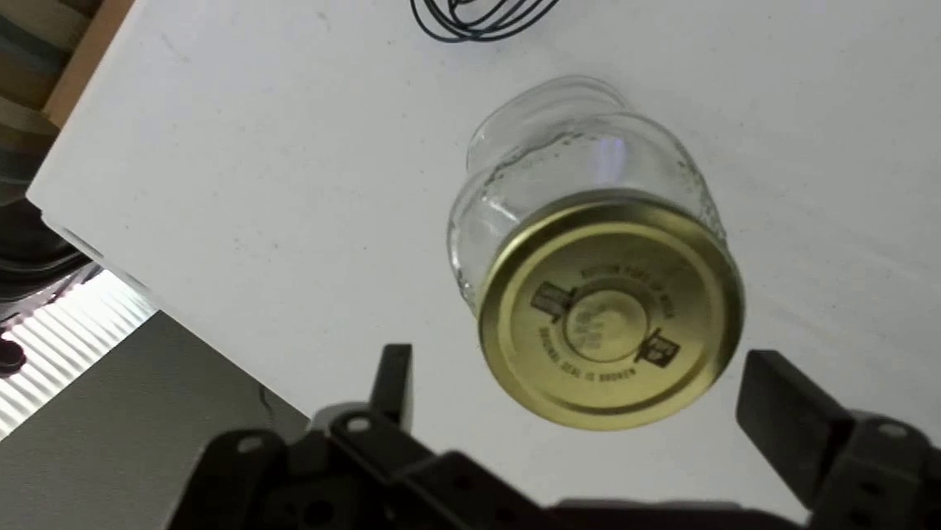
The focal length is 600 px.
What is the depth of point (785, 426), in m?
0.139
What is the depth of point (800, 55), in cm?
28.2
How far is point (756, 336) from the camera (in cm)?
34.7
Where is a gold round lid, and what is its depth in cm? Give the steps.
Pixel: (610, 310)
Endpoints: (497, 256), (723, 369)
Span in pixels = √((723 - 497)² + (369 - 256)²) = 253 px
Actual span ≈ 6.4 cm
Depth = focal length × actual span / span in pixels = 600 × 6.4 / 253 = 15.2 cm
